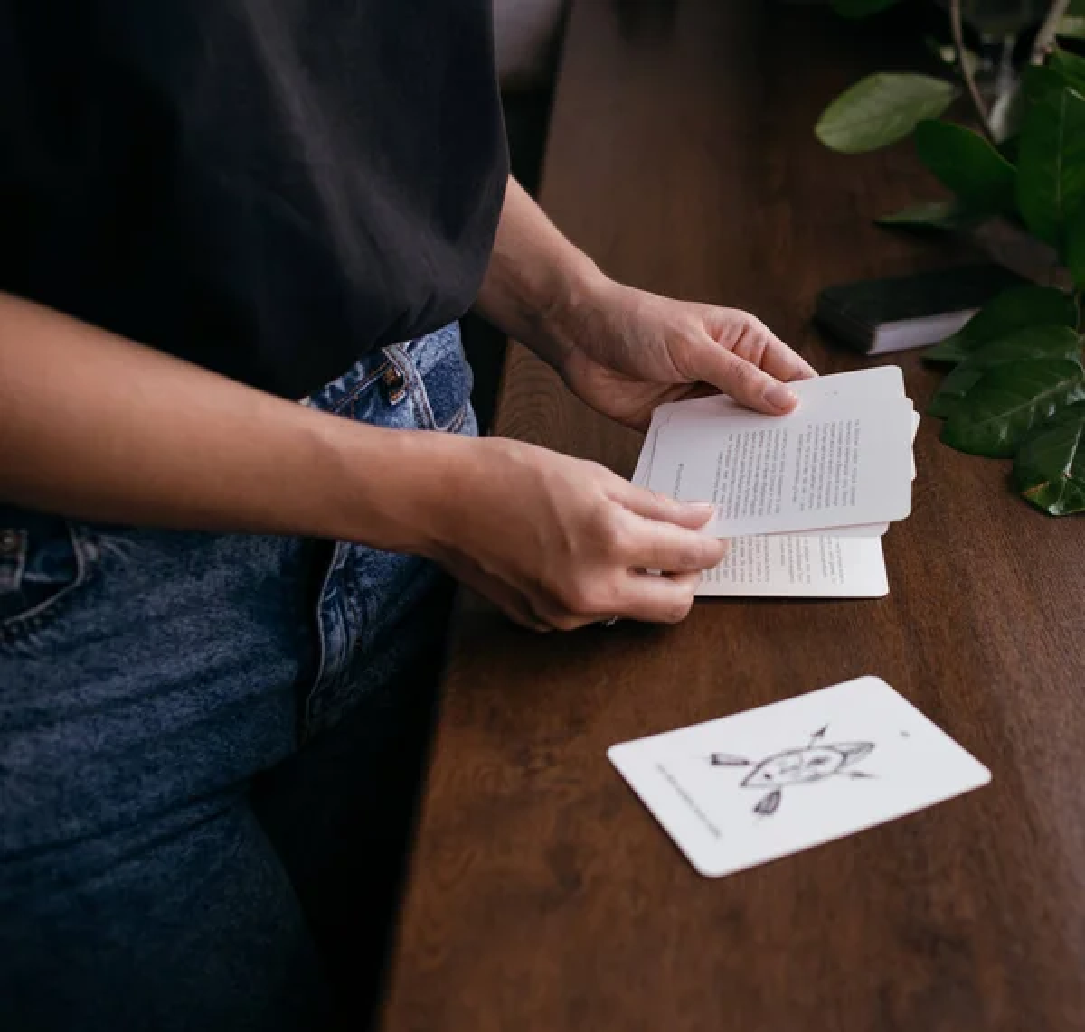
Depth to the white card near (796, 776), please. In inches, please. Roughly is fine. around 32 inches
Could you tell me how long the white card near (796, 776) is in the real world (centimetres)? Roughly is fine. around 14 centimetres
